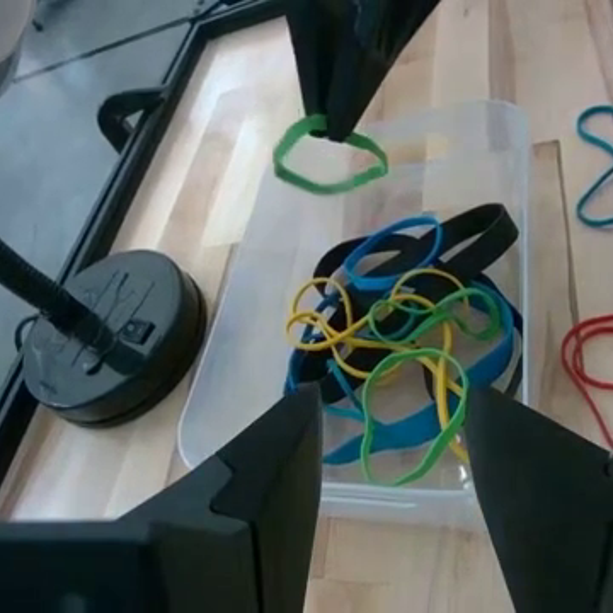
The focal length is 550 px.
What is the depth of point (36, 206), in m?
2.352
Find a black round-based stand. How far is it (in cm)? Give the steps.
Location: (99, 383)
Endpoints: (60, 415), (174, 262)
Apparent span = sqrt((174 - 60)^2 + (415 - 262)^2) = 191 px
Physical span ≈ 11.9 cm
Depth = focal length * physical span / apparent span = 550 * 11.9 / 191 = 34.3 cm
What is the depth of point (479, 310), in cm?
29.5
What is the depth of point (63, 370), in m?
0.351
